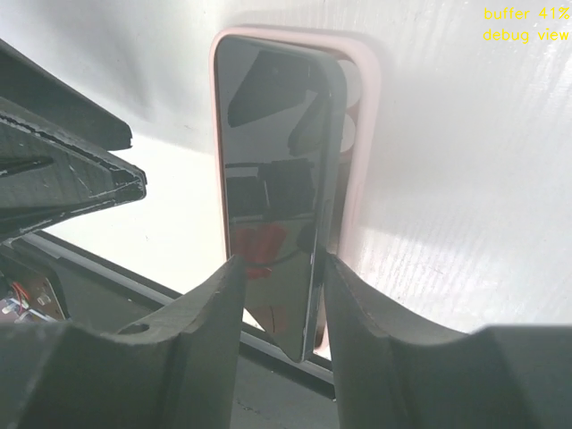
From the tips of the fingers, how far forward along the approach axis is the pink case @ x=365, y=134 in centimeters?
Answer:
3.5 centimeters
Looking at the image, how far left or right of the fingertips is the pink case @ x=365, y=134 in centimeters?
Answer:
right 3.3 centimeters
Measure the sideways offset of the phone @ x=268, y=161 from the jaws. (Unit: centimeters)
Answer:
left 0.6 centimeters
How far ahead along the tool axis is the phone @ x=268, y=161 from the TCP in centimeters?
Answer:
3.0 centimeters
